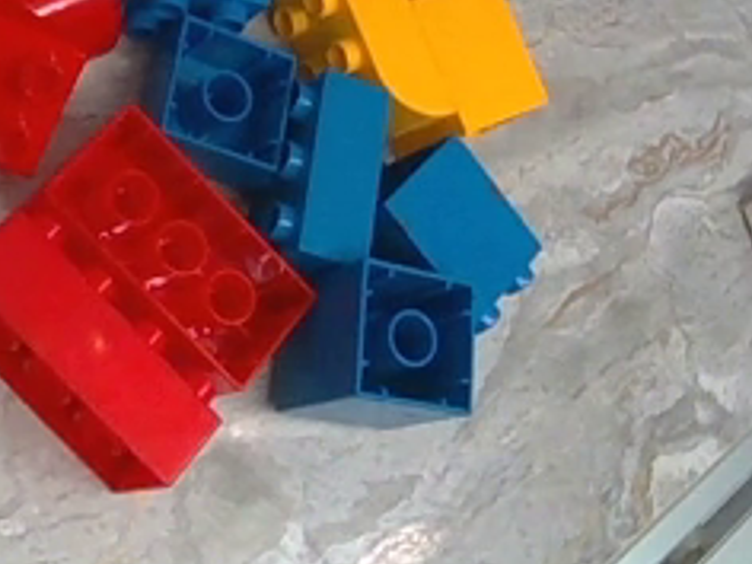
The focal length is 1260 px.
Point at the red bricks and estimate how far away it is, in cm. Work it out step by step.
Position in the image: (62, 221)
Endpoints: (31, 407), (231, 206)
Span in the image = sqrt((231 - 31)**2 + (407 - 206)**2) = 284 px
Real span ~ 6.3 cm
Depth = focal length * real span / span in the image = 1260 * 6.3 / 284 = 28.0 cm
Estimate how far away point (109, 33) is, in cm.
30.5
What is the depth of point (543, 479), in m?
0.343
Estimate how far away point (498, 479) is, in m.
0.336
